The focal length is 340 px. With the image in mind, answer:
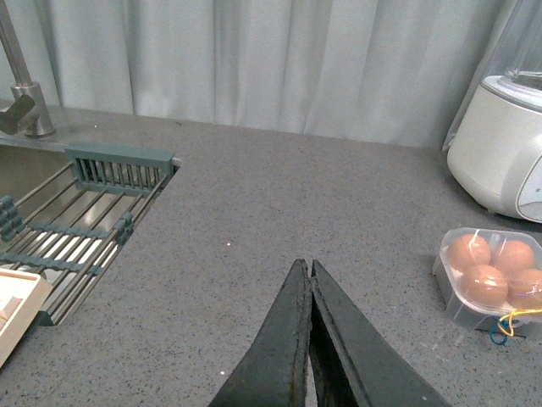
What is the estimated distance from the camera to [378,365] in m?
0.062

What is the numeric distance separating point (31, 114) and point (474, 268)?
2.325 ft

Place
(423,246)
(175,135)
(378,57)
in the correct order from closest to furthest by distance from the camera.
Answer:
(423,246), (378,57), (175,135)

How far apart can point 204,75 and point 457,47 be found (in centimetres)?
47.2

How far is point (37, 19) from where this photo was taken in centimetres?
65.4

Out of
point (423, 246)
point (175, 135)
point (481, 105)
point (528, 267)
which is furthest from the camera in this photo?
point (175, 135)

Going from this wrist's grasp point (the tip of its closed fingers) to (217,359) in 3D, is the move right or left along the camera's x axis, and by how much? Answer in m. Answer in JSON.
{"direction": "left", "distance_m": 0.055}

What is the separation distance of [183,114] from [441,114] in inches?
20.89

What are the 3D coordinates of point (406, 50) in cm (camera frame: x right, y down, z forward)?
(24.5, -28.5, 60.5)

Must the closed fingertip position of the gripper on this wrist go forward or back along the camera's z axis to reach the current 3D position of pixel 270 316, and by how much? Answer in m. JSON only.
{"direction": "back", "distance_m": 0.028}

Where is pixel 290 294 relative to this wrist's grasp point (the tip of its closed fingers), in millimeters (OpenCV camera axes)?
(-4, -1, -20)

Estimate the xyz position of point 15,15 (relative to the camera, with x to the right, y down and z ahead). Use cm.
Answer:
(-47.3, -35.7, 62.3)

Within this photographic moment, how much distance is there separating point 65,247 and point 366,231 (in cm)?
42.5

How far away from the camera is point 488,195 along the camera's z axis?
0.490 meters

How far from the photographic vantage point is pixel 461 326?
33.7cm

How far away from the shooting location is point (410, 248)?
0.434m

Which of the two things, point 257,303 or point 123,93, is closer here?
point 257,303

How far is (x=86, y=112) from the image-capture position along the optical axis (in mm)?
740

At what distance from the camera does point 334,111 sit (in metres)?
0.674

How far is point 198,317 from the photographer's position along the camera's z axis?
0.323m

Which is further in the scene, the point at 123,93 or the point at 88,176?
the point at 123,93

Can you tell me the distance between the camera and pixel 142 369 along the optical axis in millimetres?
278

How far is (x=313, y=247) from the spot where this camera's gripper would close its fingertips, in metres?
0.323

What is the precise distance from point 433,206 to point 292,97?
1.117 feet

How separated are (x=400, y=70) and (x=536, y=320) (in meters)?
0.477

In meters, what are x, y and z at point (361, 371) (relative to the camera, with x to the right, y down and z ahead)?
(0.016, 0.029, 0.060)

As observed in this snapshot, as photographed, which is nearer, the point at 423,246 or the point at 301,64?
the point at 423,246
